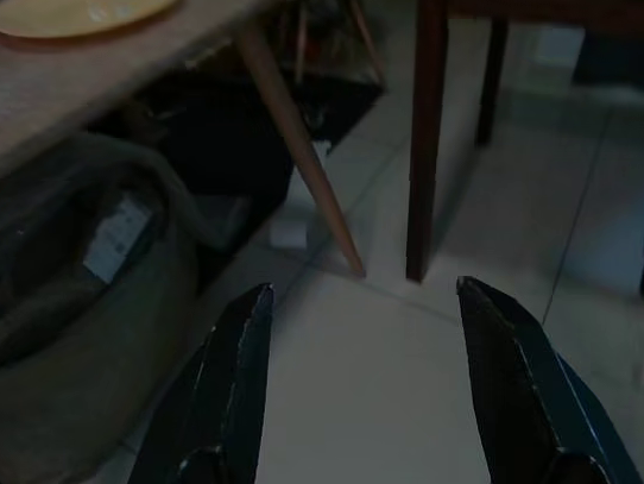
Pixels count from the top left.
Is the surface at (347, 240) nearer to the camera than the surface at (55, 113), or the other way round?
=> The surface at (55, 113) is closest.
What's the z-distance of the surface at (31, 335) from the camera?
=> About 64.1 cm from the camera.
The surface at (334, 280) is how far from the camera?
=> Around 112.8 cm.
